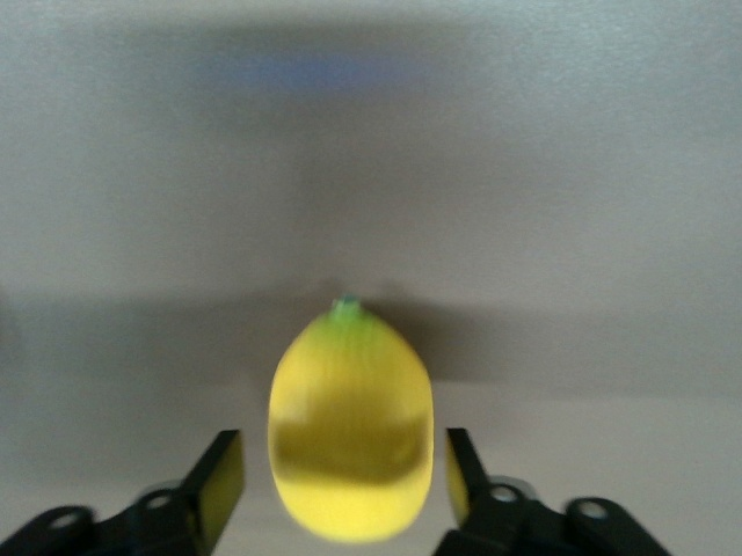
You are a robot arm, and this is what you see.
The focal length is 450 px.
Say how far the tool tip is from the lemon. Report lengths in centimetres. Roughly 2 centimeters
